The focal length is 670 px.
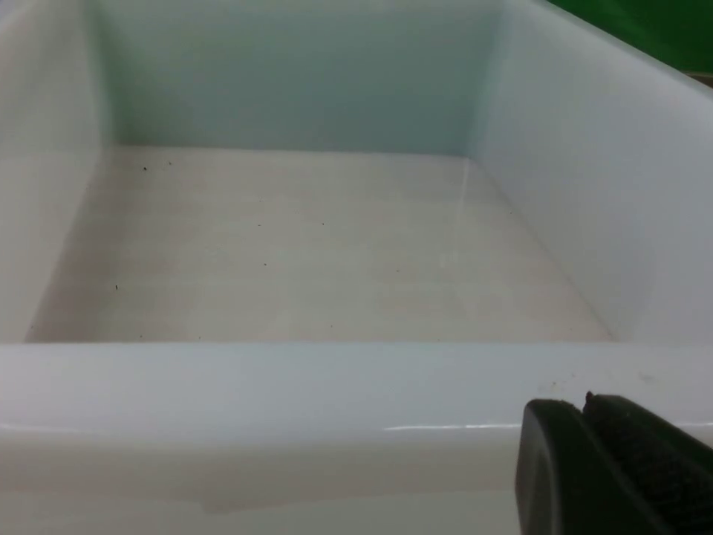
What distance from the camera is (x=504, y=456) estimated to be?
5.44 inches

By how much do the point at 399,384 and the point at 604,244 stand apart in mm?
328

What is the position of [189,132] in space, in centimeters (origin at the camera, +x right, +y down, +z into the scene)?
(-14.5, -11.7, 57.9)

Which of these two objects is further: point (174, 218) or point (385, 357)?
point (174, 218)

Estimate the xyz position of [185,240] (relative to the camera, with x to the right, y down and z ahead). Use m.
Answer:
(-0.116, -0.018, 0.450)

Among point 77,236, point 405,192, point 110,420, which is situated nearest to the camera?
point 110,420

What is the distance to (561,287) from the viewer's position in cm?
46.0

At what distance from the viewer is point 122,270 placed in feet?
1.348

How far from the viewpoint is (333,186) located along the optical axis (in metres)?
0.552

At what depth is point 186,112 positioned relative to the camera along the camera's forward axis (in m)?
0.570

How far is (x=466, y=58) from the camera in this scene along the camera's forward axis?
0.593 m

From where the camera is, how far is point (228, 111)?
1.891 ft

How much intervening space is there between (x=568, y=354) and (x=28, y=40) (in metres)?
0.338

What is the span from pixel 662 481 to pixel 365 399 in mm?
61

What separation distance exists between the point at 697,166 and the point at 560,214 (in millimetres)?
133

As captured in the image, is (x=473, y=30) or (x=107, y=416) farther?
(x=473, y=30)

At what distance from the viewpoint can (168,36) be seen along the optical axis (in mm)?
538

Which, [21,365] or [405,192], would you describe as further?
[405,192]

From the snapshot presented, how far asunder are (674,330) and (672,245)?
4.6 centimetres

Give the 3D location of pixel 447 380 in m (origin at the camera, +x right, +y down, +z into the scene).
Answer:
(0.020, 0.024, 0.145)

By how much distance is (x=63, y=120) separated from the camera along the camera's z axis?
42.4 centimetres

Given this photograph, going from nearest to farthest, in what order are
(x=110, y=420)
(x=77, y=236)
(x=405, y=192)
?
(x=110, y=420), (x=77, y=236), (x=405, y=192)

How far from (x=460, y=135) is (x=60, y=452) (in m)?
0.547
